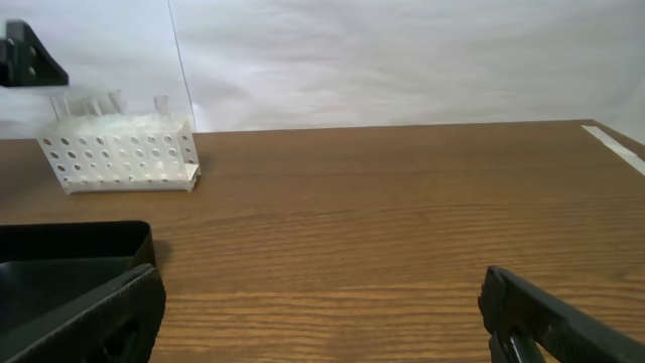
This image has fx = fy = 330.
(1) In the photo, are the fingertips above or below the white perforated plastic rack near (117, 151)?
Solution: The fingertips appear below the white perforated plastic rack near (117, 151) in the photo.
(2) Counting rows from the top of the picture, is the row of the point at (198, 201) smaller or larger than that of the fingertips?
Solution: The row number is smaller for the point at (198, 201).
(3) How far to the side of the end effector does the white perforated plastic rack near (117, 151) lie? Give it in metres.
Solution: Estimate: 0.29 m to the left.
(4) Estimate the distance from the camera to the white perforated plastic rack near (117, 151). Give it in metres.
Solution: Roughly 0.43 m from the viewpoint.
